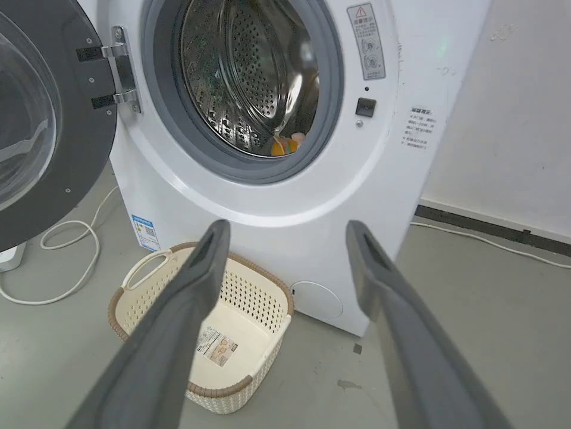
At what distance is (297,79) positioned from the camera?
0.770 m

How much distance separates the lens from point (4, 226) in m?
0.437

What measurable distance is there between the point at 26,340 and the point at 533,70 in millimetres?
1303

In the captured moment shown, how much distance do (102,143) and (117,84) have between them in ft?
0.345

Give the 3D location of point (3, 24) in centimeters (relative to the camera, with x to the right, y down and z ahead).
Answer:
(-35.6, -24.0, 33.6)

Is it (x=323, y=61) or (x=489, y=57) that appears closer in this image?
(x=323, y=61)

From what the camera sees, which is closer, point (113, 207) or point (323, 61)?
point (323, 61)

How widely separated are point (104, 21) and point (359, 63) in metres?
0.418

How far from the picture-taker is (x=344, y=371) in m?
0.587

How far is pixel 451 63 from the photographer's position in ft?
0.976

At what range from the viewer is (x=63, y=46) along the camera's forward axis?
40.1 cm

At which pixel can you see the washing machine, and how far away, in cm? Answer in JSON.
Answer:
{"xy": [270, 202], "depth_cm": 52.6}

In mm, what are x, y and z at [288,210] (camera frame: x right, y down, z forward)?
(5, -7, 518)

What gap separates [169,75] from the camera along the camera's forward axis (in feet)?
1.659

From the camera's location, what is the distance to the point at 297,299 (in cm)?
62.3

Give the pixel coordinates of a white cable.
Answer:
(96, 252)

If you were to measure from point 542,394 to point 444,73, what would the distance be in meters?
0.661

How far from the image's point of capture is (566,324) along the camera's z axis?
0.682 m

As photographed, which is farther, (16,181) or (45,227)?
(45,227)
